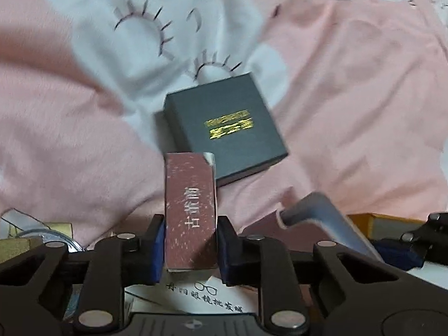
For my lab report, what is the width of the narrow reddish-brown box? approx. 22 mm
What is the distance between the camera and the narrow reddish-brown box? approx. 140 mm
